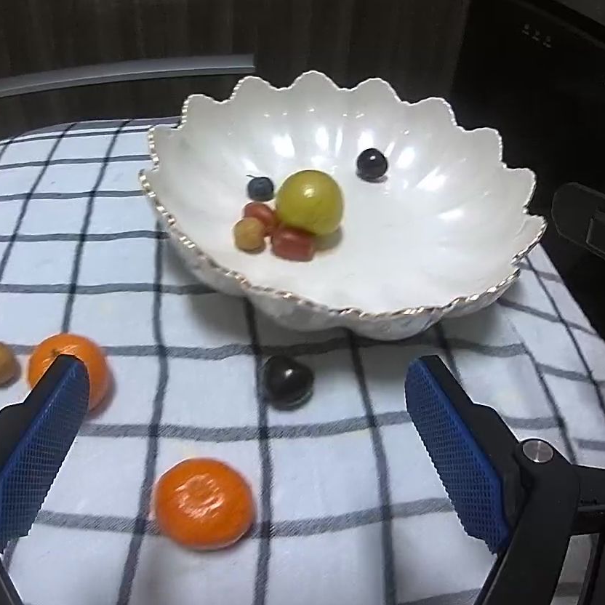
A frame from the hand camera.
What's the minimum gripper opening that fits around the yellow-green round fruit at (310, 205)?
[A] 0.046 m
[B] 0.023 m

A

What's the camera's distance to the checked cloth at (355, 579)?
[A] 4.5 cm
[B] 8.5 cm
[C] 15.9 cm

C

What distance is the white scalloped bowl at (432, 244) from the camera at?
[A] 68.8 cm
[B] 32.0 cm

B

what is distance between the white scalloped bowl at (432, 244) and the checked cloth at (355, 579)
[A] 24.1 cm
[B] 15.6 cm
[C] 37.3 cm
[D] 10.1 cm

A

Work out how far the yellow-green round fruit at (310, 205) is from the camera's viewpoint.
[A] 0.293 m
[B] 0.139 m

A

